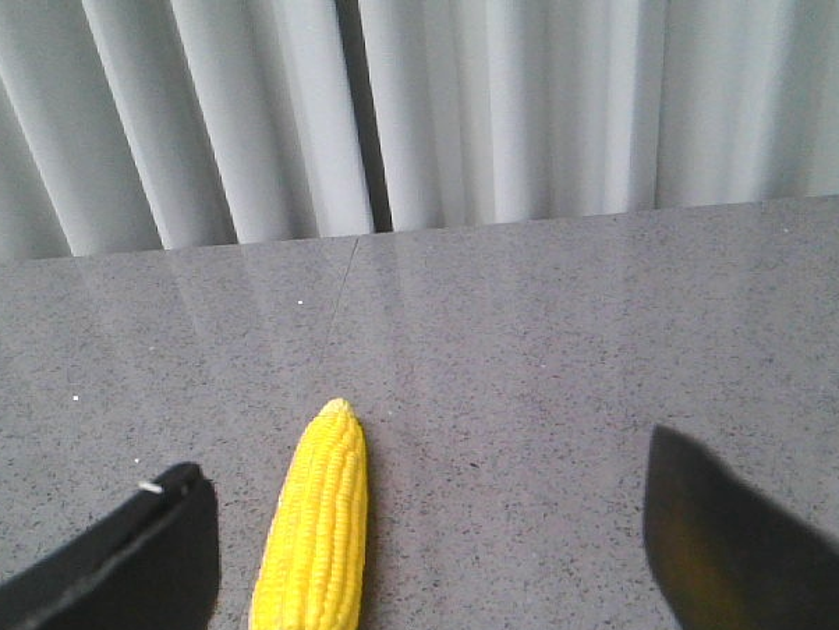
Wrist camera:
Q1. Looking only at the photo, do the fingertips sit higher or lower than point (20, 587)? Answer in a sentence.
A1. The fingertips are higher in the photo.

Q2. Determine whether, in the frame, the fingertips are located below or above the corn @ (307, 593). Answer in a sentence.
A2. In the frame, the fingertips are above the corn @ (307, 593).

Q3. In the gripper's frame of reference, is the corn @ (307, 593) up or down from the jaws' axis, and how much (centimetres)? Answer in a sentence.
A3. The up/down offset of the corn @ (307, 593) from the tool axis, in the end effector's frame, is 15.9 cm down.

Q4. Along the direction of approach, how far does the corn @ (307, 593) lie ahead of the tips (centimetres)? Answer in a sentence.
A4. For the fingertips to be even with the corn @ (307, 593), the arm must advance 15.4 cm.

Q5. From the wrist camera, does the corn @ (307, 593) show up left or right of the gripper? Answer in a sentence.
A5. With the gripper as reference, the corn @ (307, 593) sits to the left.

